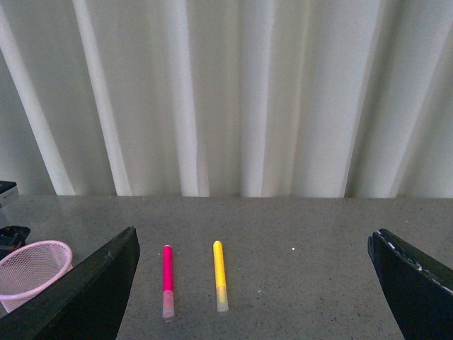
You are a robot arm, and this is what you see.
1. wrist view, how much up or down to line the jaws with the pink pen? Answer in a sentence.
The pink pen is 28.9 cm down.
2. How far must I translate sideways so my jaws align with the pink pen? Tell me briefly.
For the pink pen: 9.9 cm to the left.
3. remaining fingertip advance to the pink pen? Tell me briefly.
Looks like 21.1 cm.
